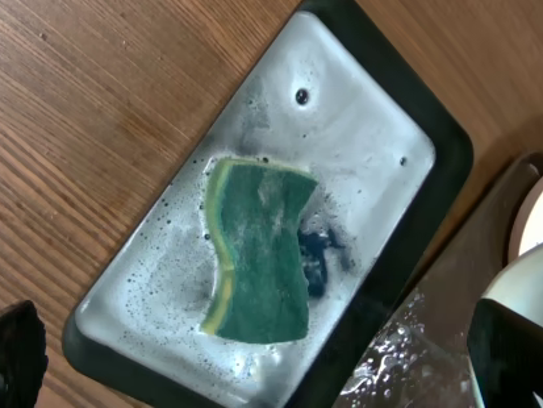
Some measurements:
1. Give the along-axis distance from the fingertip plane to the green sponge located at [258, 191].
16.1 centimeters
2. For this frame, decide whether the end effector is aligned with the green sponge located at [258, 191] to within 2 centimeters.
no
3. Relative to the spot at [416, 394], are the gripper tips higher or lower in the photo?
higher
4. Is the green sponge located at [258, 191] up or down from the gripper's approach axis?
down
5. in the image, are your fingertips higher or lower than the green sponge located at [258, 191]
lower
